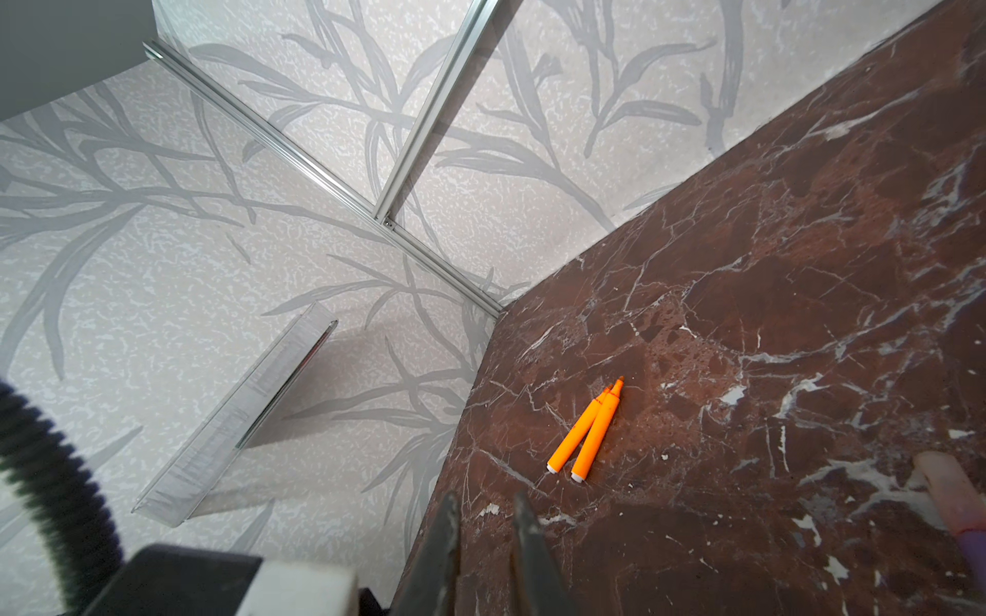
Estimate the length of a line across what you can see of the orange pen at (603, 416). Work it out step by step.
Real size ~ 12.2 cm
Opposite edges: (576, 481), (620, 377)
Size in the image = sqrt((620 - 576)**2 + (481 - 377)**2) = 113 px
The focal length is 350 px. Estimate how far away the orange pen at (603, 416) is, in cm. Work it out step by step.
Depth = focal length * real size / size in the image = 350 * 12.2 / 113 = 37.8 cm
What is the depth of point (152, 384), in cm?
56.5
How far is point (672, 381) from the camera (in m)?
0.36
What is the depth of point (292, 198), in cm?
80.0
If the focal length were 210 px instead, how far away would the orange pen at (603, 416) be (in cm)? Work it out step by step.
Depth = focal length * real size / size in the image = 210 * 12.2 / 113 = 22.7 cm
